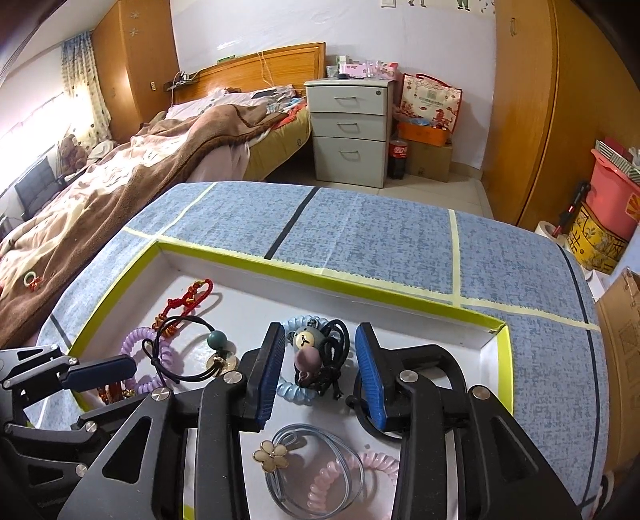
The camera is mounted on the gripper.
**Question:** Which is farther away in this picture, the cream flower at (271, 455) or point (211, 120)?
**Answer:** point (211, 120)

**Question:** Which is farther away in this picture, the blue patterned tabletop at (380, 228) or the bear charm at (303, 339)?
**Answer:** the blue patterned tabletop

**Question:** Which is farther away in this picture, point (119, 333) or point (323, 177)?
**Answer:** point (323, 177)

**Question:** Which is farther away in this picture, the pink coil at (340, 476) or point (256, 147)?
**Answer:** point (256, 147)

**Question:** Which is farther away in this picture, point (167, 412) or point (299, 303)?
**Answer:** point (299, 303)

**Question:** what is distance between point (119, 333) and the pink coil at (340, 476)
No need to be exact. Spell it out.
**Answer:** twenty centimetres

**Question:** i need the depth for point (269, 433)
No need to be exact. Spell it out.
**Answer:** eleven centimetres

